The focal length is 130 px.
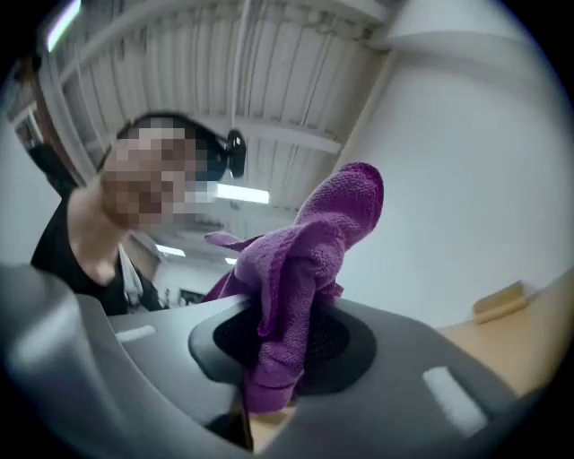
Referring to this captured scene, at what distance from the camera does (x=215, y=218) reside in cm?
310.9

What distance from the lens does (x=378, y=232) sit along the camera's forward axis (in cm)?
100.0

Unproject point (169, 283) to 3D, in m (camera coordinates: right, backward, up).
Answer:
(-3.922, -3.564, -1.977)

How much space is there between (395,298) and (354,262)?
0.55 meters

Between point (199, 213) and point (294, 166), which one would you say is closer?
point (294, 166)

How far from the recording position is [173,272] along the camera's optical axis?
150.70 inches

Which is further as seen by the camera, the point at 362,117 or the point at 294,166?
the point at 294,166

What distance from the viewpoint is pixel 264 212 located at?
2.74 m

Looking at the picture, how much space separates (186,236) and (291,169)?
357.0 centimetres

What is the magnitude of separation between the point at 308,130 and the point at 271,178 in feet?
3.19

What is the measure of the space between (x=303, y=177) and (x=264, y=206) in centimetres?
107.8

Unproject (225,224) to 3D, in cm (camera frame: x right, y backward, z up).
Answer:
(-154.3, -330.0, 1.8)

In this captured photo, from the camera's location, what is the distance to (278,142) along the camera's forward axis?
1.67 metres

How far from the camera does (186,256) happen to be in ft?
13.77

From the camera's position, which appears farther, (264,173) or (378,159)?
(264,173)

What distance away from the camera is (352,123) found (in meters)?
1.17

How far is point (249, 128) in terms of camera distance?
4.224 feet

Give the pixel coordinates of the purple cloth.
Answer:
[305, 260]
